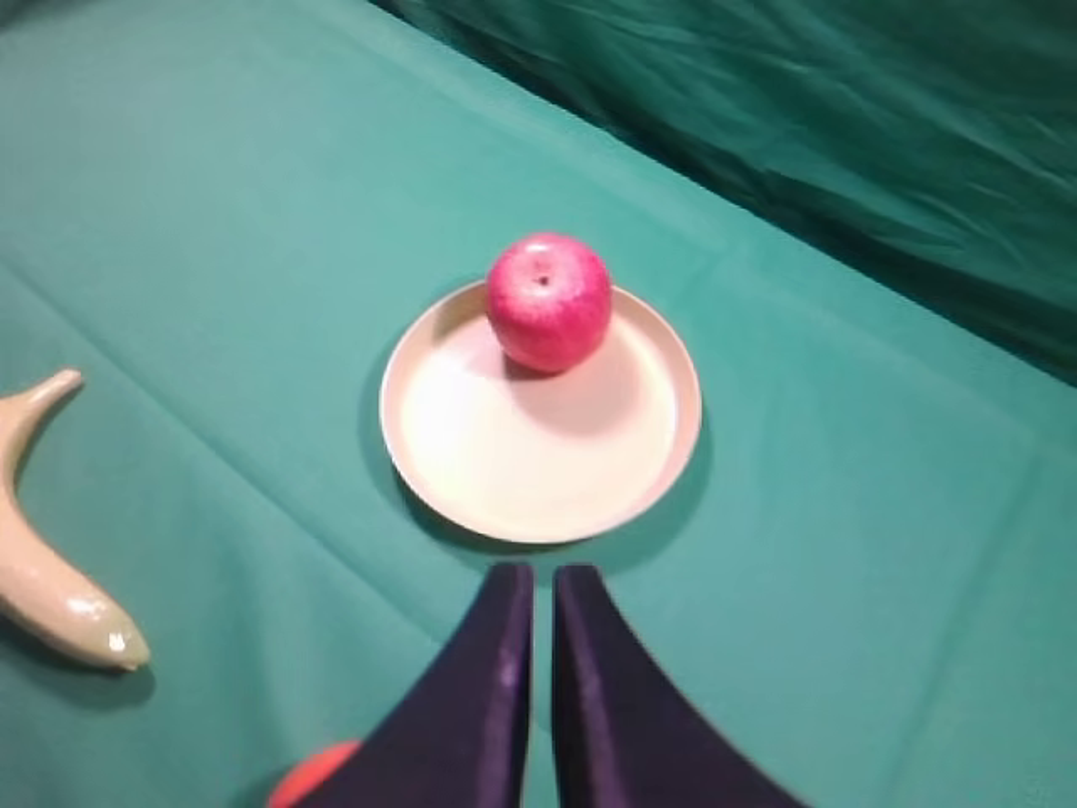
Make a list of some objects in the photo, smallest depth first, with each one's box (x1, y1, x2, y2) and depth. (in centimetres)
yellow banana: [0, 369, 150, 670], 40.4 cm
red apple: [486, 232, 613, 374], 45.6 cm

